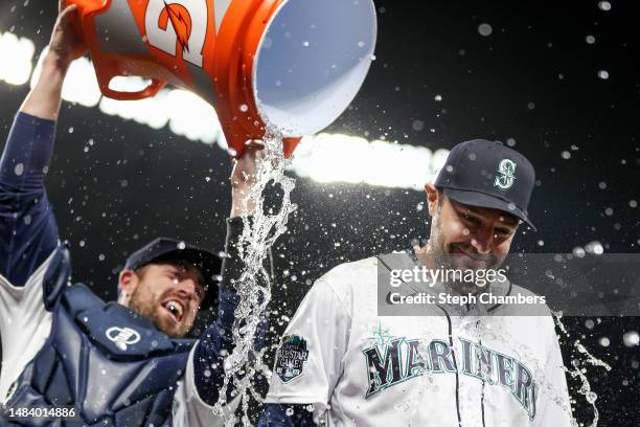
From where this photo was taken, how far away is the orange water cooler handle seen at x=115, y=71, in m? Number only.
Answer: 2.408
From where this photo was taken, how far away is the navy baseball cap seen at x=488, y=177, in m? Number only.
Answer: 2.375
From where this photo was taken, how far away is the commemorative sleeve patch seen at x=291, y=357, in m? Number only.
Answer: 2.240
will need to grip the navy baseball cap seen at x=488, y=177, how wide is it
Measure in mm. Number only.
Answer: 190
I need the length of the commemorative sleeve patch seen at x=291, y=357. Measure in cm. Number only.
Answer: 9.5
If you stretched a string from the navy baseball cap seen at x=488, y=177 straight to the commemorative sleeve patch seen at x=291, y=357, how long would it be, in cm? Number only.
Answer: 55.8
